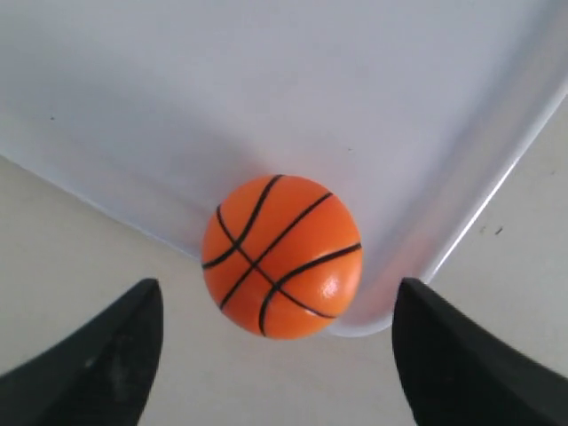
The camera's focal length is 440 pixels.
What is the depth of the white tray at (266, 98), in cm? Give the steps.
True span ≈ 20.9 cm
Opposite edges: (24, 168), (511, 168)
Span in the image = 511 − 24 = 487 px
Depth = focal length × true span ÷ span in the image = 440 × 20.9 ÷ 487 = 18.9 cm
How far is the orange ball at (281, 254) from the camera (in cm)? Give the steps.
True span ≈ 5.5 cm
Opposite edges: (277, 338), (286, 176)
Span in the image = √((286 − 277)² + (338 − 176)²) = 162 px
Depth = focal length × true span ÷ span in the image = 440 × 5.5 ÷ 162 = 14.9 cm
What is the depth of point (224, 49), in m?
0.180
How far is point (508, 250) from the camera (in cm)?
20.5
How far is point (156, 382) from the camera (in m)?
0.208
